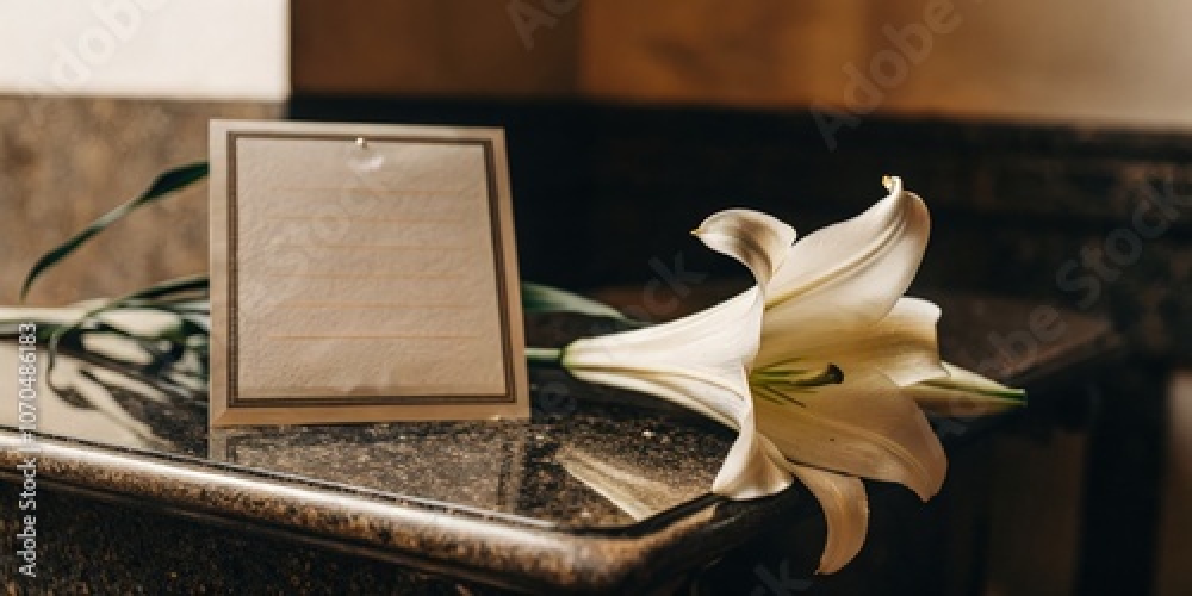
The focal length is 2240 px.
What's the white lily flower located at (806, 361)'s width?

16.1 cm

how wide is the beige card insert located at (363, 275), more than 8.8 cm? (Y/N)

Y

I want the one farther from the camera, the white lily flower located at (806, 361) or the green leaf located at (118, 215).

The green leaf

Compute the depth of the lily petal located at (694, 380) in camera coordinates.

93.4 cm

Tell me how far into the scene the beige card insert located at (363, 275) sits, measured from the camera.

98.8 cm

